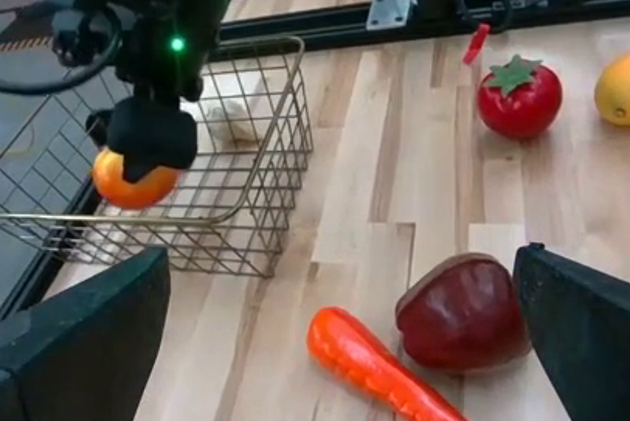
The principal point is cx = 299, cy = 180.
<question>vector from the fingertips to the dark red apple, camera axes (x right, y down, z forward), in m?</question>
<answer>(0.089, 0.062, 0.194)</answer>
<question>What is the camera-relative position of the orange carrot, in m, with the axes x right, y down, z forward?</question>
<answer>(0.064, 0.125, 0.328)</answer>
